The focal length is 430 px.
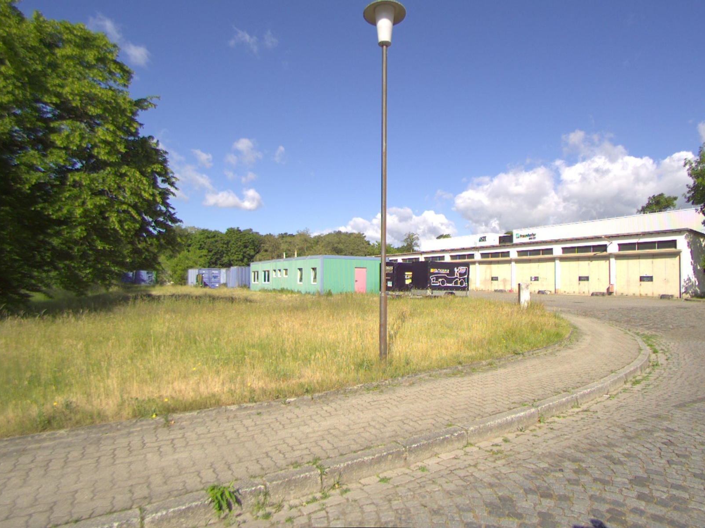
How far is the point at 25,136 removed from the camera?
13.6 metres

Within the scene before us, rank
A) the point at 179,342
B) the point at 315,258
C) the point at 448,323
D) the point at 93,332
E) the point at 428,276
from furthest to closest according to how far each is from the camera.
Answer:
the point at 315,258 → the point at 428,276 → the point at 448,323 → the point at 93,332 → the point at 179,342

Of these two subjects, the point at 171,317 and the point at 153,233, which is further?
the point at 153,233

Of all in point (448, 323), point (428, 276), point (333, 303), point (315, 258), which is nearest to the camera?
point (448, 323)

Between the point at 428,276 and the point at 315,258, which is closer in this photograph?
the point at 428,276

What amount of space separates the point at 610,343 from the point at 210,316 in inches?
382

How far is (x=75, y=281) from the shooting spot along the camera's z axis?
14.6m

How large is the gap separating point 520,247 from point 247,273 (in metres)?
31.4

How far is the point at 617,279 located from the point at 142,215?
41107 mm

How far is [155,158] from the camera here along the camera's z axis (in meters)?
17.5

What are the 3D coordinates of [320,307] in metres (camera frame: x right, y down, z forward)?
(-1.05, 1.37, 14.14)

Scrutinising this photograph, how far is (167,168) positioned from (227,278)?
33835 millimetres

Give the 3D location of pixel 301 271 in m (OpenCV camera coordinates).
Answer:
(-3.94, 0.53, 33.76)

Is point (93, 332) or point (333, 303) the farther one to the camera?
point (333, 303)

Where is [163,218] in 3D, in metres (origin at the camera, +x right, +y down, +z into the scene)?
(-7.01, -1.61, 16.31)

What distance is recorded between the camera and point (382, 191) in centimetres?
644

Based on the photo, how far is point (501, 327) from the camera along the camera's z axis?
9181 mm

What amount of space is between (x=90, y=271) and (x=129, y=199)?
2923mm

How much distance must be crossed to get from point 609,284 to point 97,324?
4368 centimetres

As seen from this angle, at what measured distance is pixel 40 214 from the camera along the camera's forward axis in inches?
600

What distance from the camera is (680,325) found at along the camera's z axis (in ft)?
45.6

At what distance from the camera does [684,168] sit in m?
37.0

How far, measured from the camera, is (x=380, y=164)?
658 cm
